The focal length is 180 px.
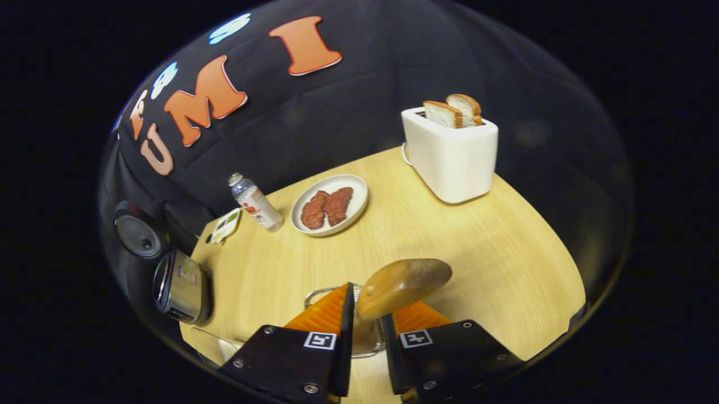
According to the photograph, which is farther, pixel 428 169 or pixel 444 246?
pixel 428 169

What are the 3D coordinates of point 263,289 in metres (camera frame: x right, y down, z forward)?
(-0.208, 0.206, 0.304)

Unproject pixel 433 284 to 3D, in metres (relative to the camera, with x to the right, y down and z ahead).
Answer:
(0.034, 0.042, 0.071)

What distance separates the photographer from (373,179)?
468 millimetres

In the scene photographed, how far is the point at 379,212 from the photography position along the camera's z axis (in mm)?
372

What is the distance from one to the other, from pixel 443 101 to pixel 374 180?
1.369 ft

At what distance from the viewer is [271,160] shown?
0.576m

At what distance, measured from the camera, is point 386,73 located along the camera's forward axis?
15.99 inches

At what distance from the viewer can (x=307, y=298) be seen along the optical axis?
0.872 feet

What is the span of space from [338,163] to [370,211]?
1.052ft

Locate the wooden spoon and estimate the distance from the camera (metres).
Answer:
(403, 285), 0.072 metres

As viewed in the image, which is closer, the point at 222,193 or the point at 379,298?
the point at 379,298

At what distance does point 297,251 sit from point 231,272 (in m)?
0.244

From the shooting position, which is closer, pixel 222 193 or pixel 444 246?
pixel 444 246

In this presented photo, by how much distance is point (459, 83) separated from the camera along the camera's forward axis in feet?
1.365

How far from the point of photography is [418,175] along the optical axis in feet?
1.382

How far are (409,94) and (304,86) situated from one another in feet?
1.095

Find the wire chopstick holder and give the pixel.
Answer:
[323, 293]

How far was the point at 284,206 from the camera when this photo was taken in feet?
1.711
